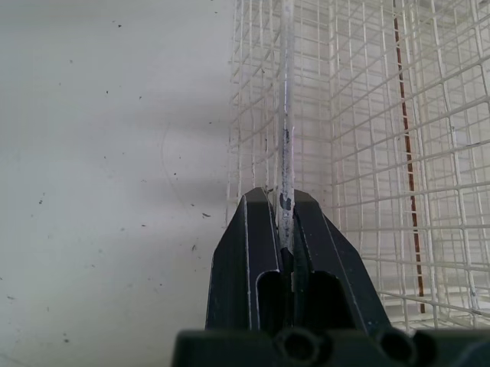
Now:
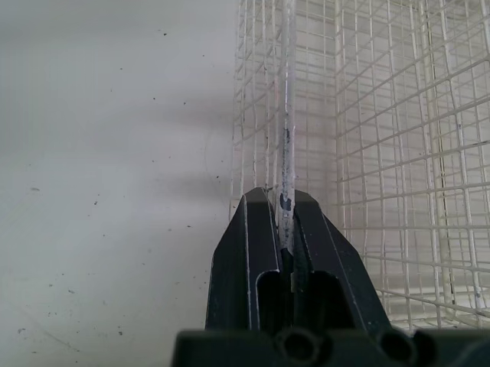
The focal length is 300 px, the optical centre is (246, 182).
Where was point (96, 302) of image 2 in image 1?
[38, 308]
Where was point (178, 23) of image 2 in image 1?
[132, 13]
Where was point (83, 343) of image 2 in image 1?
[22, 354]
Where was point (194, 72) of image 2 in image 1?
[150, 64]
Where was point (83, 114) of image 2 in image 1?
[26, 107]
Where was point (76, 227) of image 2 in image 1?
[17, 228]
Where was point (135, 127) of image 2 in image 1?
[85, 121]
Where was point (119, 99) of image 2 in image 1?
[66, 92]
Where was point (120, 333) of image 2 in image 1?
[65, 341]
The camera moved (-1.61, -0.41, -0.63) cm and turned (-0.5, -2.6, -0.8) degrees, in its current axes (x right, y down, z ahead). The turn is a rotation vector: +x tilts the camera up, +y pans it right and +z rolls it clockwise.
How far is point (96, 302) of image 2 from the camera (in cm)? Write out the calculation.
Match in image 1: (38, 308)
Lens distortion: small
Without the rotation = (38, 308) rotated by (0.5, 2.6, 0.8) degrees = (57, 299)
Parallax in x = 57 - 96 = -39 px
Pixels from centre = 57 - 246 = -189 px
Depth = (focal length · move right - pixels from centre · move ahead) / parallax = (300 · (-1.61) - (-189) · (-0.63)) / (-39) = (-483 - 119.07) / (-39) = -602.07 / (-39) = 15.4 cm
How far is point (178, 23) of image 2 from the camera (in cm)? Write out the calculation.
Match in image 1: (132, 13)
Lens distortion: small
Without the rotation = (132, 13) rotated by (0.5, 2.6, 0.8) degrees = (149, 11)
Parallax in x = 149 - 178 = -29 px
Pixels from centre = 149 - 246 = -97 px
Depth = (focal length · move right - pixels from centre · move ahead) / parallax = (300 · (-1.61) - (-97) · (-0.63)) / (-29) = (-483 - 61.11) / (-29) = -544.11 / (-29) = 18.8 cm
